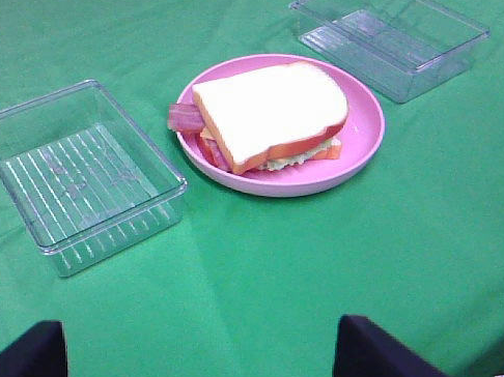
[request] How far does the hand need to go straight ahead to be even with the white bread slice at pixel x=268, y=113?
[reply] 39.3cm or so.
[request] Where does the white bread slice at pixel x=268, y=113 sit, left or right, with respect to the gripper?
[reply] right
